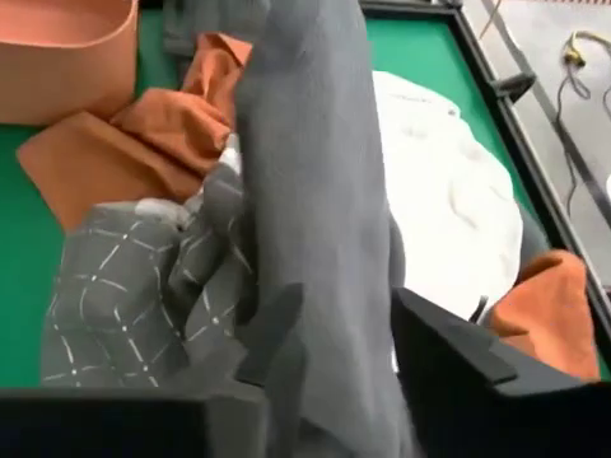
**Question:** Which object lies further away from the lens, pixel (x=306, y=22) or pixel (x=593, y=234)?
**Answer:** pixel (x=593, y=234)

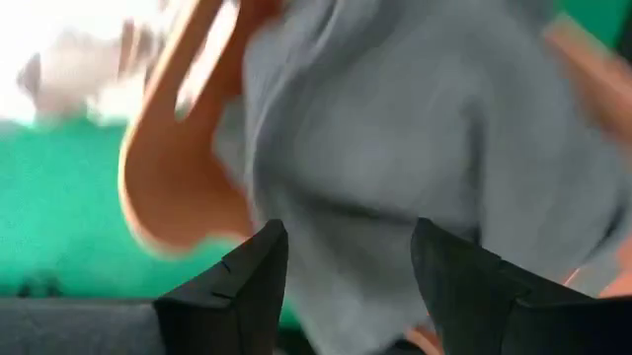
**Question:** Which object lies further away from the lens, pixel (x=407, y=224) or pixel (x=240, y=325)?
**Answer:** pixel (x=407, y=224)

